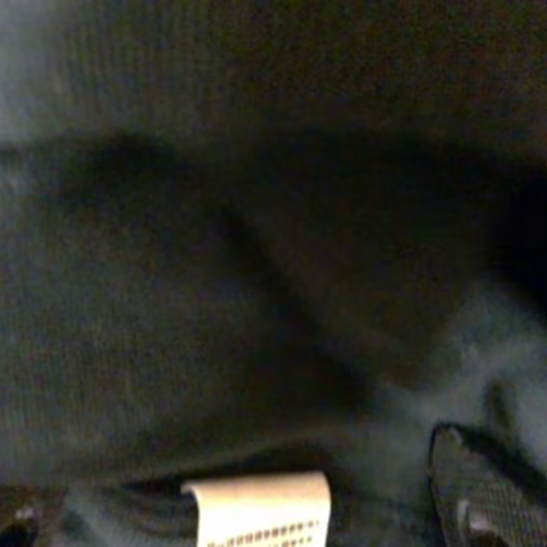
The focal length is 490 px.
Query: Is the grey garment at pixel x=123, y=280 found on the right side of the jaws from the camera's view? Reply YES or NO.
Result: NO
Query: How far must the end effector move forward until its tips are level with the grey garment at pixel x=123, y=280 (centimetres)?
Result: 0.6
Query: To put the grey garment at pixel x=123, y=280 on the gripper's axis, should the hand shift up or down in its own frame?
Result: up
